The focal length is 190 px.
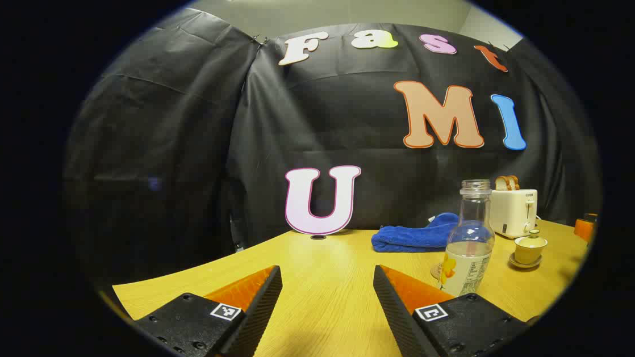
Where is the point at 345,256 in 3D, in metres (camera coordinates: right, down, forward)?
(0.065, 0.217, 0.403)

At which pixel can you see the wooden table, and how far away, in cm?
[330,299], 21.0 cm

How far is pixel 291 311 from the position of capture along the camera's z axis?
7.05 inches

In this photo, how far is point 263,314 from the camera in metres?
0.077

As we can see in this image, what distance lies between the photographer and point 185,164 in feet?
2.027

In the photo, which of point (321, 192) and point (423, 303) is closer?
point (423, 303)

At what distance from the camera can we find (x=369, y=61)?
0.668m

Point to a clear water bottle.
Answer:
(470, 240)

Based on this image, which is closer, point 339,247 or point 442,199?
point 339,247

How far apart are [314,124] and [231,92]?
20.76 inches

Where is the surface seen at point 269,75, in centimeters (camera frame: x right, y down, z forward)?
(-28.7, -67.6, 86.7)

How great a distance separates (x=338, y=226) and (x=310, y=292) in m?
0.398

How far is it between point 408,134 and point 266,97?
72.0cm

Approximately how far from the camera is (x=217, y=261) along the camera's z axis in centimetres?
33.2

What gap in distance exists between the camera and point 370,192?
0.690 metres

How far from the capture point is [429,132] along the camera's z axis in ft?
1.873

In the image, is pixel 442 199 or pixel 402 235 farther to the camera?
pixel 442 199

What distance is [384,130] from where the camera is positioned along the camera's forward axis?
0.655 m

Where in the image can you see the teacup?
(528, 248)

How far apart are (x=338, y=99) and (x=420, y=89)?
0.355 meters
